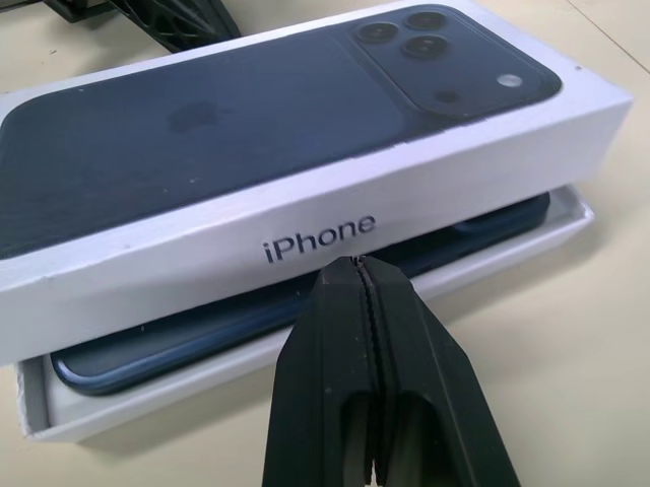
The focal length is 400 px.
Query: Depth of the white box at column 208, row 371 from the viewer?
Result: 11.0 cm
Query: Camera distance of the dark blue phone at column 172, row 340?
Result: 10.6 cm
Query: What's the distance from my viewpoint to the spot at column 482, row 285?
Result: 14.0 cm
